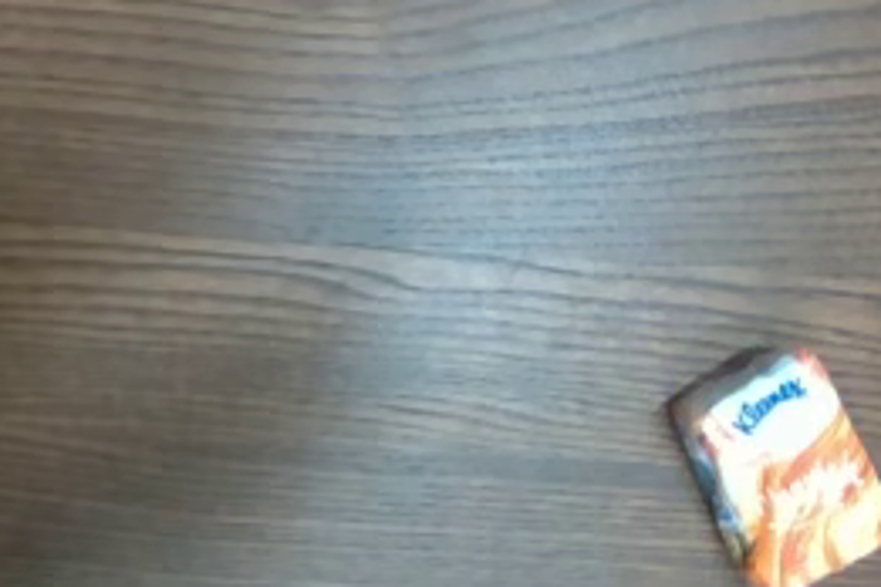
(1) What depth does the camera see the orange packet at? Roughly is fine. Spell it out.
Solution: Three hundred seventy-five millimetres
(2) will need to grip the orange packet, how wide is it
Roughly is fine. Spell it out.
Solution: Fifty-six millimetres
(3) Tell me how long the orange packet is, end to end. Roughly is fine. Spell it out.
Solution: Seventy-nine millimetres
